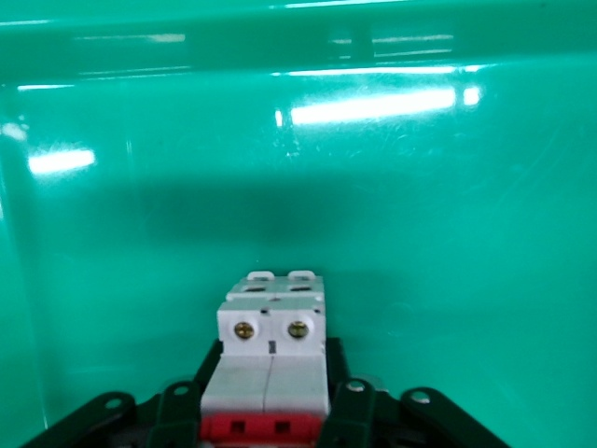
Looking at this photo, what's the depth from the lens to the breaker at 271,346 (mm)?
Roughly 121 millimetres
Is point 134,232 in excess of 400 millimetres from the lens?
No
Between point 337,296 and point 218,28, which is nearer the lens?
Point 218,28
